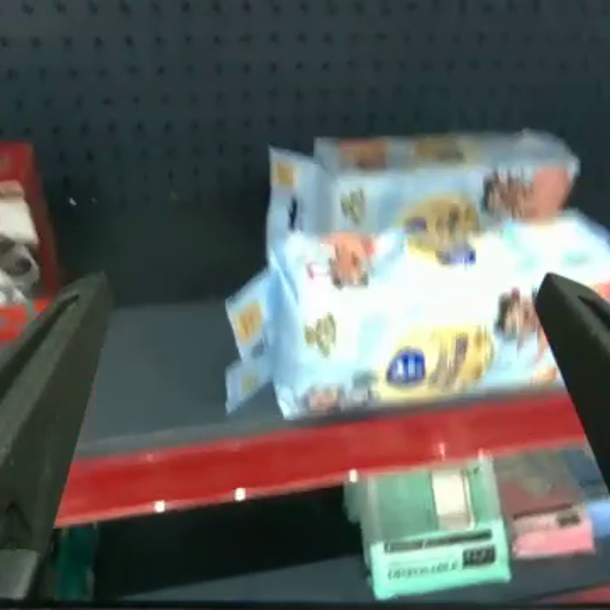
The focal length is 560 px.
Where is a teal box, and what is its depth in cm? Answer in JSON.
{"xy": [434, 544], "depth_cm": 66.1}
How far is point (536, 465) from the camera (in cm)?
76.4
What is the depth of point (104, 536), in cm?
68.2
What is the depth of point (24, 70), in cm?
47.2
